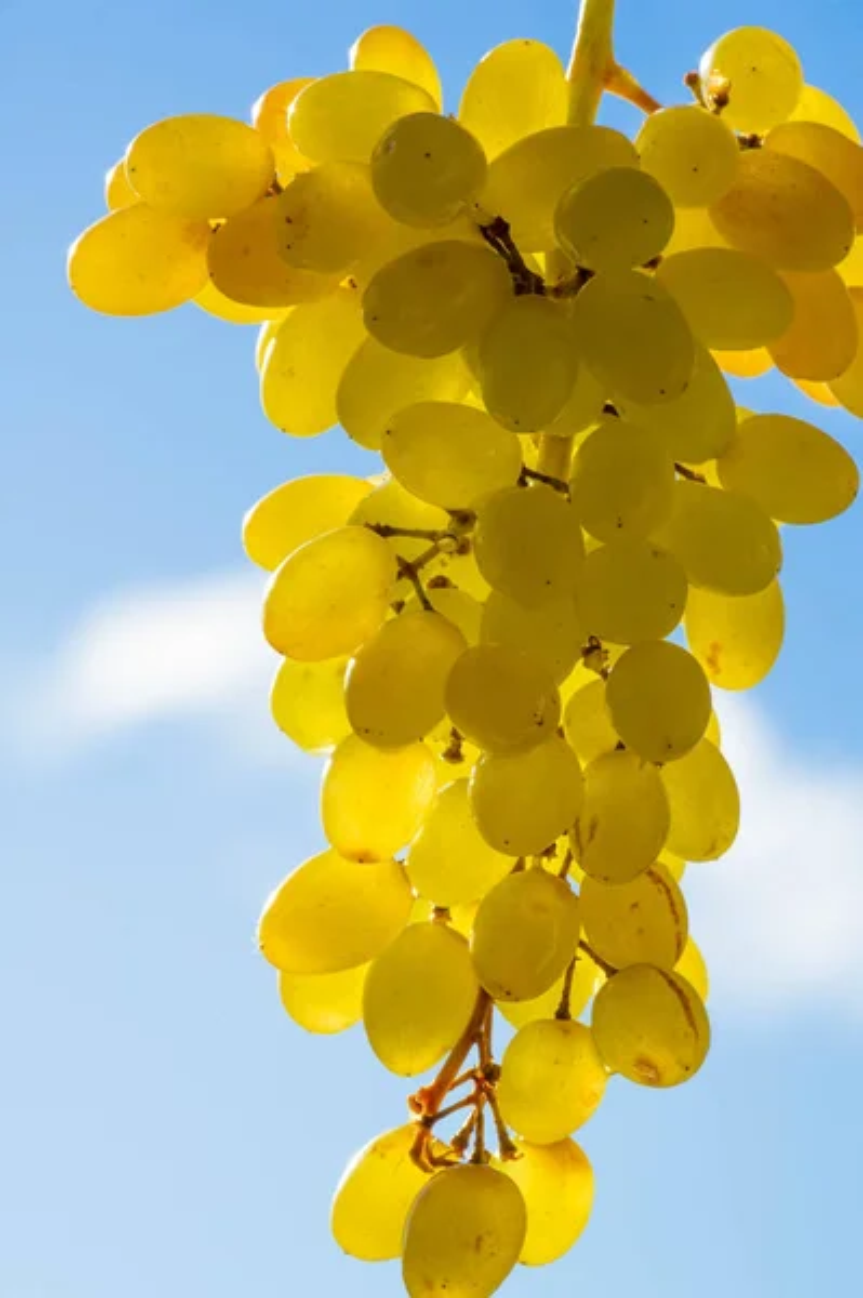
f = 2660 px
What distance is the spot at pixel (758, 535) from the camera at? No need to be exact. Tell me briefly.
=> Depth: 39 centimetres.
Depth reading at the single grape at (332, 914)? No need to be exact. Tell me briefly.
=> I'd say 40 centimetres.
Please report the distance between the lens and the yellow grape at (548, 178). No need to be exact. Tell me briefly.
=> I'd say 39 centimetres.
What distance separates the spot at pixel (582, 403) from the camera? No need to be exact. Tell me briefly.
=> Around 39 centimetres.
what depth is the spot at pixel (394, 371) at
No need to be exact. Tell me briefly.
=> About 40 centimetres.
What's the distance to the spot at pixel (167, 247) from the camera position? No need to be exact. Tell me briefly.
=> Depth: 43 centimetres.
